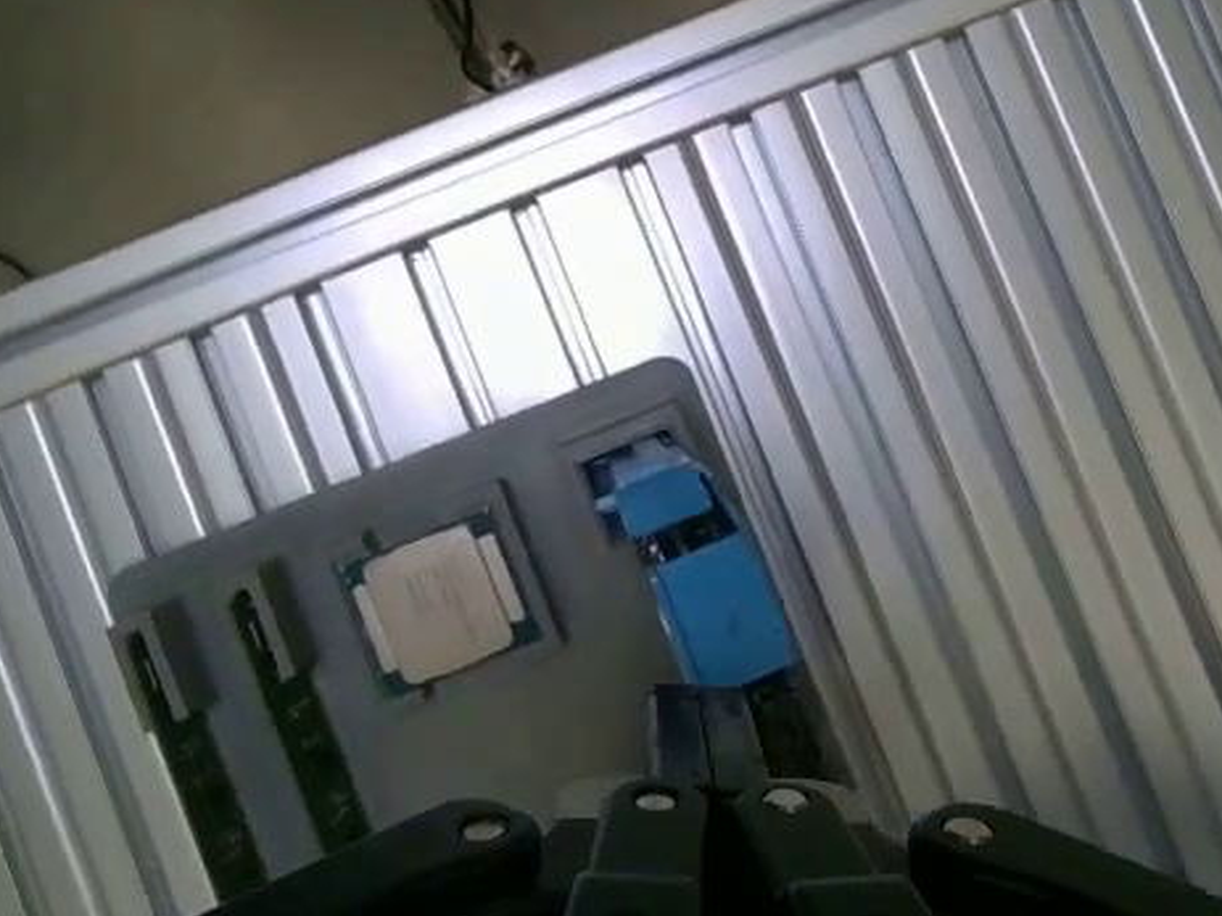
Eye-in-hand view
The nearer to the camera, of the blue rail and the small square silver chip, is the blue rail.
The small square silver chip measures 4.8 centimetres across.
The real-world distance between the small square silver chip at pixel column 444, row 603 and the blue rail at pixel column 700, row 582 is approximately 15.9 centimetres.
